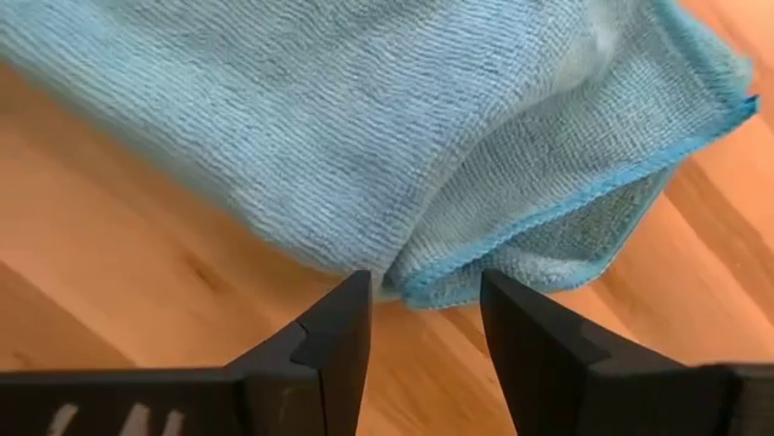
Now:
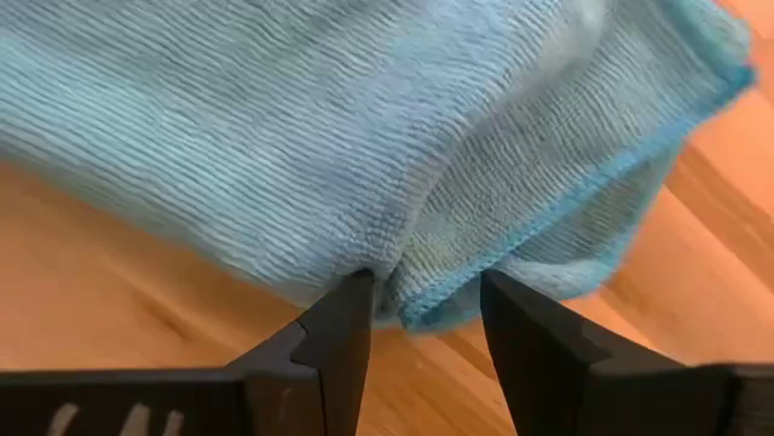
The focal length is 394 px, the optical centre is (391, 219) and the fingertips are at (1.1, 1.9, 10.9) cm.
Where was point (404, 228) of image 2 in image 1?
[419, 213]
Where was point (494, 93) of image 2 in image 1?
[512, 103]
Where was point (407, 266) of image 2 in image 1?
[410, 246]
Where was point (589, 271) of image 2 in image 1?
[584, 266]
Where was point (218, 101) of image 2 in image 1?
[264, 82]
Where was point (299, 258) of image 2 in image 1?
[322, 229]
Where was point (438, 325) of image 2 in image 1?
[437, 301]
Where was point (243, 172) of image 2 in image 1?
[280, 147]
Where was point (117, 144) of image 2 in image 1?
[175, 110]
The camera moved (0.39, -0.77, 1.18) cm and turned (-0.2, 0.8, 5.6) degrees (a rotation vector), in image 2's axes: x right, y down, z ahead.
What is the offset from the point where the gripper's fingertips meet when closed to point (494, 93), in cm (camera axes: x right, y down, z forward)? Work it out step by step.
Same point in image 1: (512, 103)
Lens distortion: small
Without the rotation = (512, 103) rotated by (0.2, -0.8, -5.6) degrees = (494, 91)
Parallax in y = 91 - 93 = -2 px, too small to triangulate
Estimated depth ~ 10.5 cm
Right of the camera = (x - centre x) * depth / focal length = (494 - 391) * 10.5 / 394 = 2.7 cm
Down from the camera = (y - centre y) * depth / focal length = (93 - 219) * 10.5 / 394 = -3.4 cm
From the fingertips = (right, down, depth) - fingertips = (2.7, -3.4, 10.5) - (1.1, 1.9, 10.9) = (1.6, -5.3, -0.4) cm
Between the fingers? no
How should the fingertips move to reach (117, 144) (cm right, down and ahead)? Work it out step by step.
Same point in image 1: (175, 110)
Lens distortion: small
Without the rotation = (175, 110) rotated by (0.2, -0.8, -5.6) degrees = (158, 130)
Parallax in x = 158 - 117 = 41 px
Pixels from centre = 158 - 391 = -233 px
Depth = (focal length * move right - pixels from centre * move ahead) / parallax = (394 * 0.39 - (-233) * 1.18) / 41 = (153.66 - (-274.94)) / 41 = 428.6 / 41 = 10.5 cm
Right of the camera = (x - centre x) * depth / focal length = (117 - 391) * 10.5 / 394 = -7.3 cm
Down from the camera = (y - centre y) * depth / focal length = (144 - 219) * 10.5 / 394 = -2.0 cm
From the fingertips = (right, down, depth) - fingertips = (-7.3, -2.0, 10.5) - (1.1, 1.9, 10.9) = (-8.4, -3.9, -0.4) cm
Between the fingers? no
